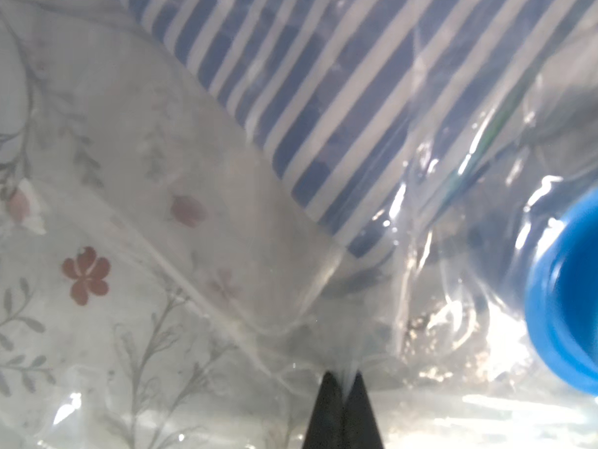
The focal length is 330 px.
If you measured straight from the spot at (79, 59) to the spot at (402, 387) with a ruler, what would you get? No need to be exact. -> About 14 cm apart.
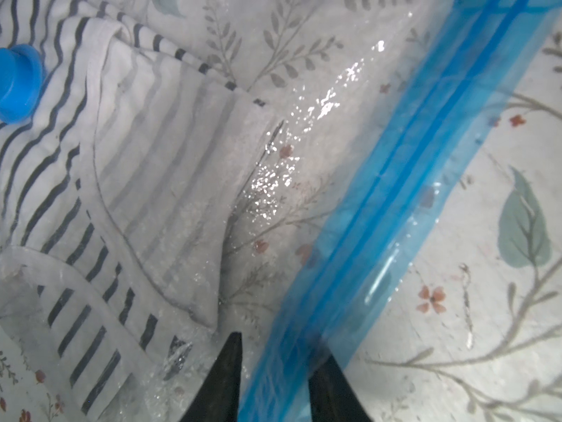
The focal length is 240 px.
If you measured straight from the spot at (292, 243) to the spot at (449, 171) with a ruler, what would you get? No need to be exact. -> About 7 cm apart.
